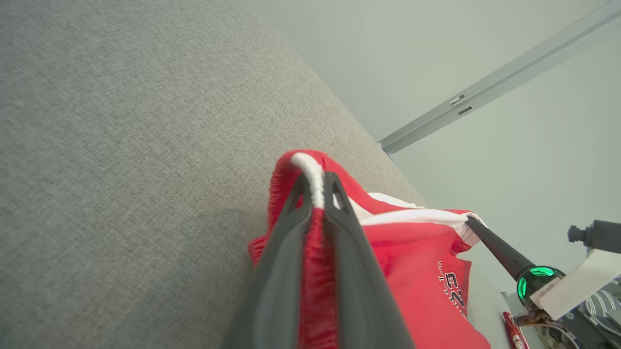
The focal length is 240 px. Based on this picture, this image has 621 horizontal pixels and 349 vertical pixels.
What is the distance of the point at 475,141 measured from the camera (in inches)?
26.06

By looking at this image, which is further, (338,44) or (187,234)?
(338,44)

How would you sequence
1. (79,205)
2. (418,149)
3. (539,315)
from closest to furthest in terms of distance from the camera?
1. (79,205)
2. (539,315)
3. (418,149)

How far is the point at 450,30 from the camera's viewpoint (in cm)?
51.3

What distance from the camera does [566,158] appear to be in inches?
24.40

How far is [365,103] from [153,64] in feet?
1.920

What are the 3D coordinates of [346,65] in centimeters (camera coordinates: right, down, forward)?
(9.4, -26.8, 61.4)

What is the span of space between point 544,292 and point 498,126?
56.9 centimetres

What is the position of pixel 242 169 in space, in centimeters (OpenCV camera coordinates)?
(-4.8, 0.1, 16.9)

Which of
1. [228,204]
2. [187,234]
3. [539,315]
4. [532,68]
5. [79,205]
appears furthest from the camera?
[532,68]

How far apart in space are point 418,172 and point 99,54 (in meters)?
0.800

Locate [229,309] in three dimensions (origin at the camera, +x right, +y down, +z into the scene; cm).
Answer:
(-4.3, 7.7, 12.7)

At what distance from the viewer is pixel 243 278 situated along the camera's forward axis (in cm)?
13.8

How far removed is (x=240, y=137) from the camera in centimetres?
18.1

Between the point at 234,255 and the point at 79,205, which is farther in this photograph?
the point at 234,255

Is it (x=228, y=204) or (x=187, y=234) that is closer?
(x=187, y=234)

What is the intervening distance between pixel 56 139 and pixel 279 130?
0.145m

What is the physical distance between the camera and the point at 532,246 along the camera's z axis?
2.749 ft

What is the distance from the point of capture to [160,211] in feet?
0.406

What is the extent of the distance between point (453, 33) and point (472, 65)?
90mm

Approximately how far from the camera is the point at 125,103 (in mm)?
134

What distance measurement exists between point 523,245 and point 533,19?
2.550 feet

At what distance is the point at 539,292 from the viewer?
19.5 centimetres
